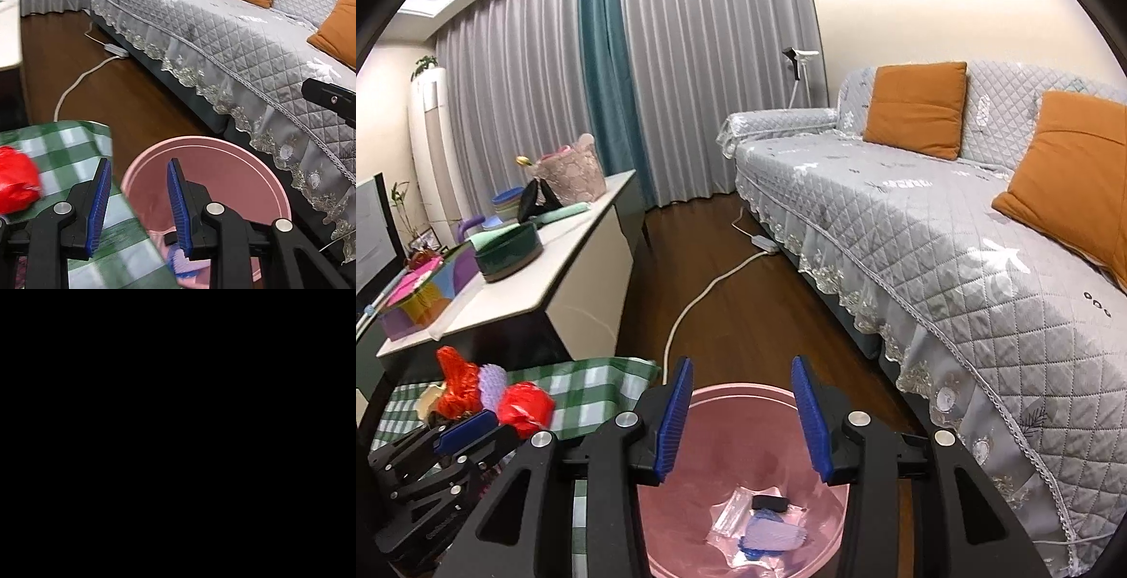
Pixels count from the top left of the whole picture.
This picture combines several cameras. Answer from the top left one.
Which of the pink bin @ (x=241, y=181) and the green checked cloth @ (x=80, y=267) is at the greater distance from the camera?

The pink bin.

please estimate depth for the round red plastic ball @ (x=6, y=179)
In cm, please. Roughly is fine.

18 cm.

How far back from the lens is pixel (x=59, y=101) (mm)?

802 mm.

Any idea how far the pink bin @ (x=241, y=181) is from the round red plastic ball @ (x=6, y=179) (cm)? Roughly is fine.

36 cm.

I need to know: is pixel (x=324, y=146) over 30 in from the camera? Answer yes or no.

No.

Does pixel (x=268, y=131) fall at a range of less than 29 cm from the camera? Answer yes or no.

No.

